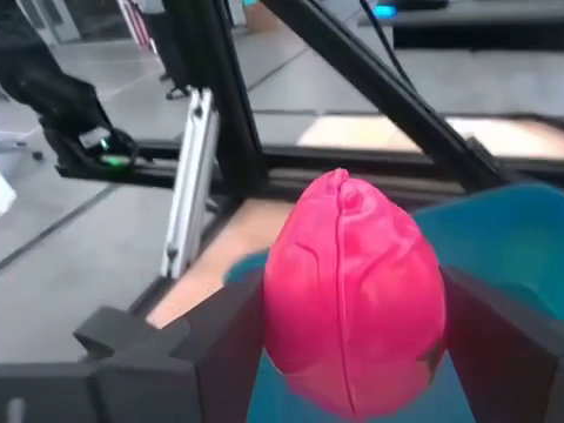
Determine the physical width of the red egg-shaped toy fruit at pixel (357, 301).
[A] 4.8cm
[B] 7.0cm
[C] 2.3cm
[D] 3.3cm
A
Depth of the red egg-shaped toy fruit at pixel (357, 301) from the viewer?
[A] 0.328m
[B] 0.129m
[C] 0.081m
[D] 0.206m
C
